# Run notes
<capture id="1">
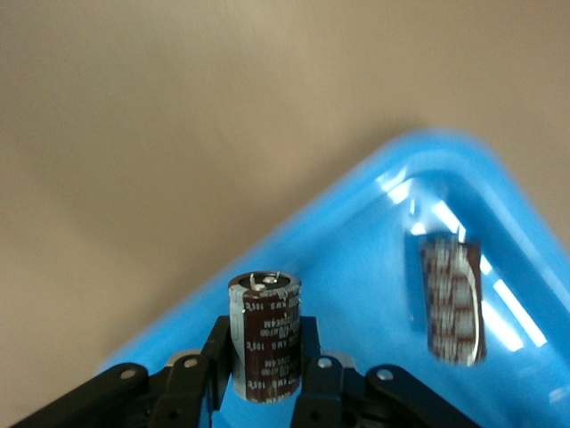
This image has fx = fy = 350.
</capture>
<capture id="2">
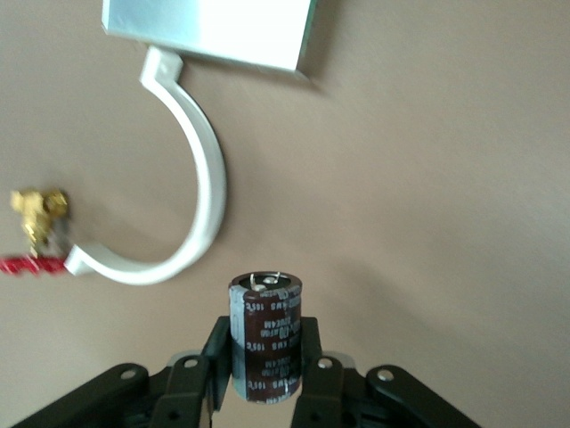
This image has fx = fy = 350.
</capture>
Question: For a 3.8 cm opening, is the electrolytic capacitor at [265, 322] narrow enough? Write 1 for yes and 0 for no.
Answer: 1

